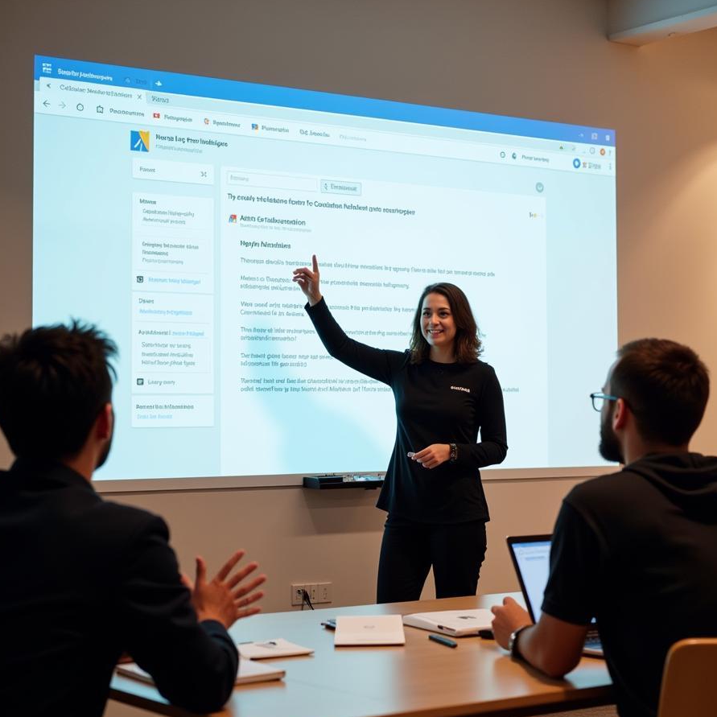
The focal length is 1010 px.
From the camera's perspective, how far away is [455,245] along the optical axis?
4.65 meters

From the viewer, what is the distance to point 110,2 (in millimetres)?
3892

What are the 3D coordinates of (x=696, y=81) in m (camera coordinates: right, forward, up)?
(1.86, 5.54, 1.53)

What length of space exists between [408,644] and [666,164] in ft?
12.5

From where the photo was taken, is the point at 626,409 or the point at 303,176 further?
the point at 303,176

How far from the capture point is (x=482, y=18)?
4.81 metres

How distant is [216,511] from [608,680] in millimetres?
2274

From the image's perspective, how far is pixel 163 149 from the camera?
398cm

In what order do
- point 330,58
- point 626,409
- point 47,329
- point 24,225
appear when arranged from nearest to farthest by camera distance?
point 47,329
point 626,409
point 24,225
point 330,58

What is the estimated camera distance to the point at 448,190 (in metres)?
4.64

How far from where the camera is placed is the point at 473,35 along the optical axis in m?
4.78

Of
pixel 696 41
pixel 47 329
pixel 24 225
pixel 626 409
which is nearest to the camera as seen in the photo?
pixel 47 329

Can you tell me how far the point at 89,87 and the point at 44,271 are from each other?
722mm

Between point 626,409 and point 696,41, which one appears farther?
point 696,41

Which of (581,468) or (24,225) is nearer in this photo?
(24,225)

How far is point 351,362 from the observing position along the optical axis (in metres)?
3.99

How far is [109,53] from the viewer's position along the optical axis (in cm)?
389

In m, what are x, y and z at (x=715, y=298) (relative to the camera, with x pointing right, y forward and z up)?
(1.99, 5.60, 0.33)

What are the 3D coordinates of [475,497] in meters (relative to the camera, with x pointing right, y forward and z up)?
(0.44, 3.78, -0.52)

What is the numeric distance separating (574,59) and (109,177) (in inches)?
99.5

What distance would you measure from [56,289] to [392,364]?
1295 millimetres

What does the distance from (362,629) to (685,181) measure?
388cm

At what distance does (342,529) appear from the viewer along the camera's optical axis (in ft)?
14.2
